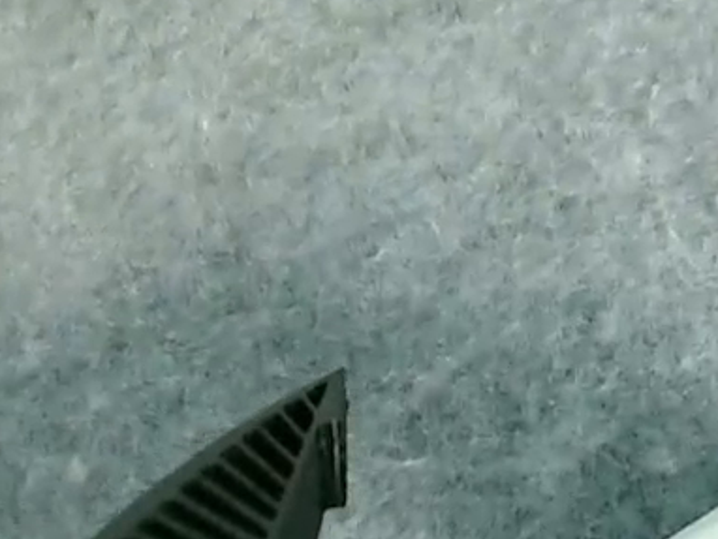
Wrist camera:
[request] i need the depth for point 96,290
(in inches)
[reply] I'd say 9.4 in.
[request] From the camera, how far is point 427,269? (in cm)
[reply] About 22.2 cm from the camera.
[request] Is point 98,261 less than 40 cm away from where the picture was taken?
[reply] Yes.
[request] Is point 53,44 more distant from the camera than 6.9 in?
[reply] Yes.
